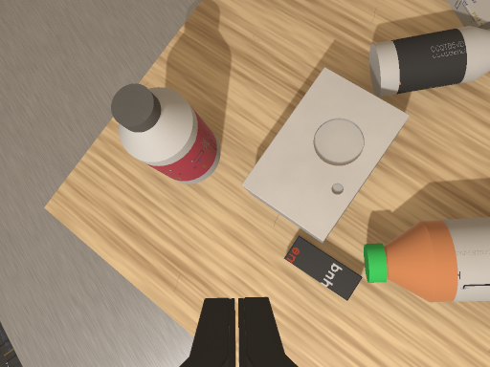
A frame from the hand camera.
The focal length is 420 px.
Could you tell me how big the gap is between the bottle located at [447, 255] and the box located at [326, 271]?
6 mm
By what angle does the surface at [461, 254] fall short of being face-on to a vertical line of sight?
7 degrees
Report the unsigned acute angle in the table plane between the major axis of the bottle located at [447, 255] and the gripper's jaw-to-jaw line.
1 degree
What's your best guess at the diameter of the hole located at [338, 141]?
39 mm
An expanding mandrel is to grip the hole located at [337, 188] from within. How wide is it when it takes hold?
9 mm
